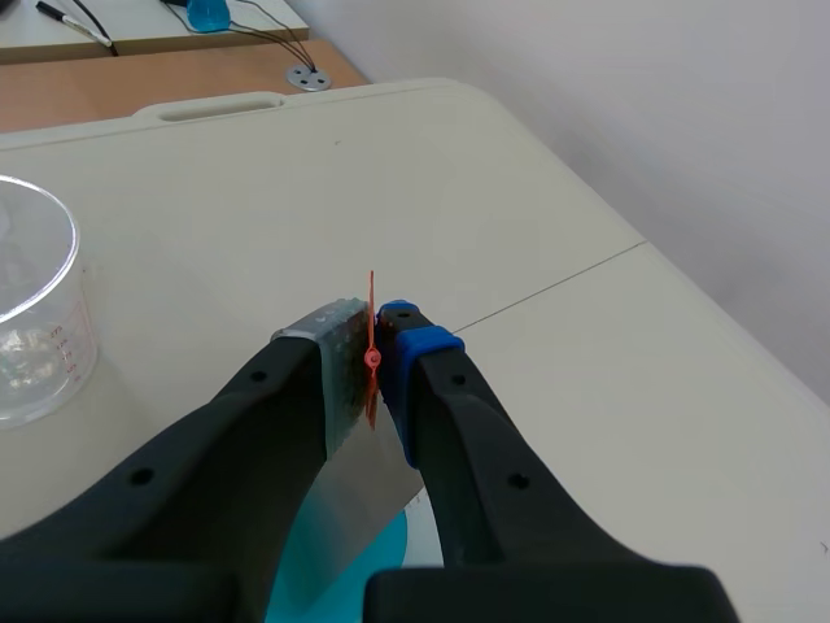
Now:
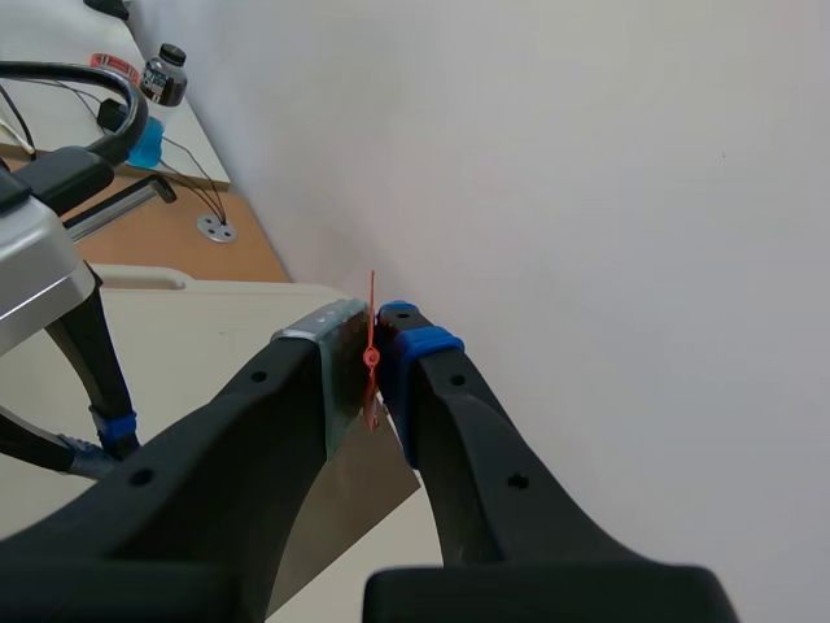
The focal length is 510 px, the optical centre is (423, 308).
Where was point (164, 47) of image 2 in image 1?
out of view
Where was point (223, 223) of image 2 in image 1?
[314, 71]
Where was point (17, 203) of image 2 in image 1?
out of view
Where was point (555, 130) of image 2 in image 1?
out of view
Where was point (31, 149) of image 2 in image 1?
[108, 42]
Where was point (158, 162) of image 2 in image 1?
[230, 24]
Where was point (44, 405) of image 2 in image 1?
[171, 241]
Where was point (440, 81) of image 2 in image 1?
out of view
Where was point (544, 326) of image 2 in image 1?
[739, 40]
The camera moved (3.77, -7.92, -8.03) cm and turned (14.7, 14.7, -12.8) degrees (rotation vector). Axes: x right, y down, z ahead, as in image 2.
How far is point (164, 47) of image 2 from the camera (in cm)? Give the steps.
In image 1: out of view, so can't triangulate
Depth ≈ 82.0 cm
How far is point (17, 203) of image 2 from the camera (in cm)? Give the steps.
In image 1: out of view, so can't triangulate
Depth ≈ 11.8 cm
